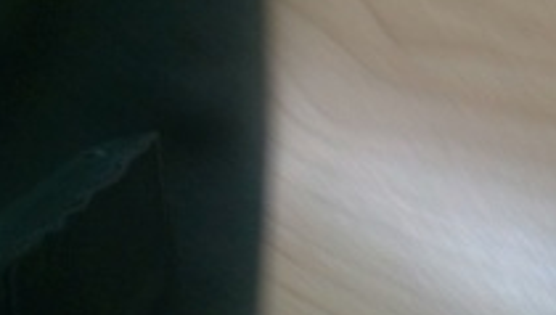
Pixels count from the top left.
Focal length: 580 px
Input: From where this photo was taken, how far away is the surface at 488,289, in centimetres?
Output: Maybe 10.7 centimetres.
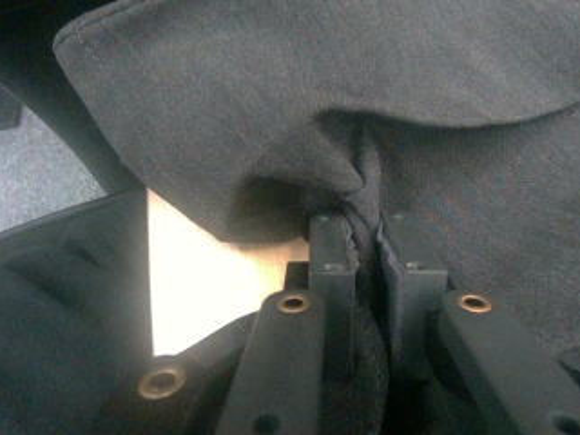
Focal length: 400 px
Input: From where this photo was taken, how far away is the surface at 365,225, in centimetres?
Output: Maybe 9.8 centimetres.
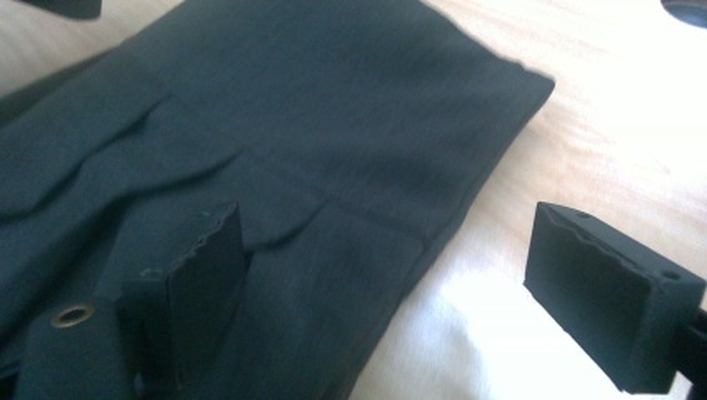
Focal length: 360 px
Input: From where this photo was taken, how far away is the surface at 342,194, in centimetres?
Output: Maybe 17.4 centimetres.
